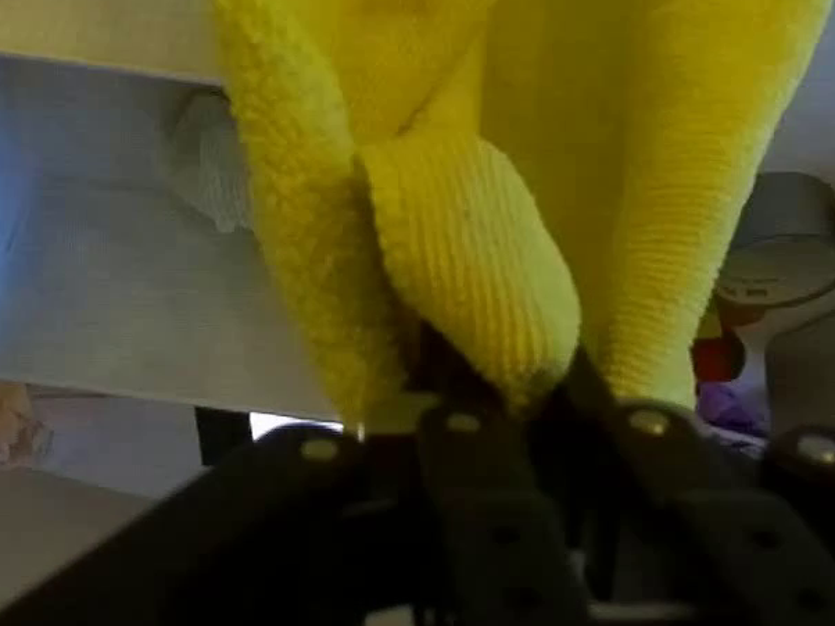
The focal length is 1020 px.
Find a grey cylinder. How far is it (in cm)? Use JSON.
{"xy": [787, 238], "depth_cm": 64.3}
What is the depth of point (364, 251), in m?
0.156
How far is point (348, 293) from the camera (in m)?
0.156
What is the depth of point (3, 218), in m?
0.660
